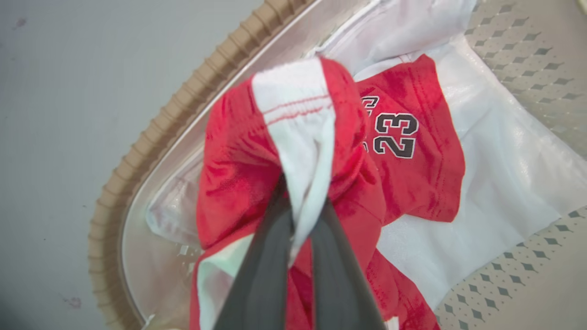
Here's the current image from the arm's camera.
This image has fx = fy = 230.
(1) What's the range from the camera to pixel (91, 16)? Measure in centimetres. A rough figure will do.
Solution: 24 centimetres
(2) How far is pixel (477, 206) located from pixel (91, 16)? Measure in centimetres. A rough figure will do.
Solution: 43 centimetres
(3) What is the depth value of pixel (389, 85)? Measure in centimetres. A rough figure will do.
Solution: 19 centimetres
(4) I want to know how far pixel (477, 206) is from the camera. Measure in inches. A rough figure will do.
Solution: 7 inches
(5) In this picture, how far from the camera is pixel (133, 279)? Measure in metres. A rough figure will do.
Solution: 0.10 metres
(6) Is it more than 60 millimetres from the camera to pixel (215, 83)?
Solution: yes
